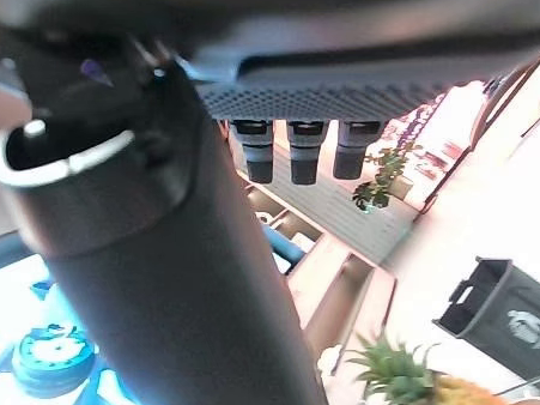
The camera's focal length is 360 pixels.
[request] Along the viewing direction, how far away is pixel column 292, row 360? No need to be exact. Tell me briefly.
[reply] Looks like 9 cm.
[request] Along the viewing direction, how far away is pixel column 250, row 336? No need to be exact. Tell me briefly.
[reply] Looks like 8 cm.
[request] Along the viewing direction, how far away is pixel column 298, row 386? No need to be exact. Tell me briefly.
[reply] Looks like 9 cm.
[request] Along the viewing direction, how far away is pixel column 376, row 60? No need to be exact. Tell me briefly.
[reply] Looks like 5 cm.
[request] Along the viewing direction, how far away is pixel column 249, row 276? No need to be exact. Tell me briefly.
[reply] Looks like 7 cm.
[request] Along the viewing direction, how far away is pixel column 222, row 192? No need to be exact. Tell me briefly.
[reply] Looks like 7 cm.
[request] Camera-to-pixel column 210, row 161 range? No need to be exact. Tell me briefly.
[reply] Around 6 cm.
